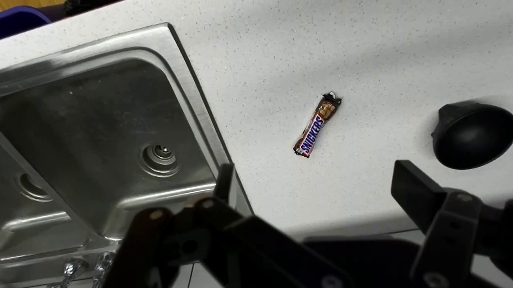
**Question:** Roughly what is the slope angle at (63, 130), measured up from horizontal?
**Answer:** 31°.

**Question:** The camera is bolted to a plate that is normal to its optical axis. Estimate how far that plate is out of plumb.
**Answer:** 54°.

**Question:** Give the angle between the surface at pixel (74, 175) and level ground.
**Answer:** 83°.

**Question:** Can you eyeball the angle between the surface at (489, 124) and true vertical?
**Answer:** 50°.

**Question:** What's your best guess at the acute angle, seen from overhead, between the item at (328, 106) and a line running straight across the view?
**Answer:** 66°.

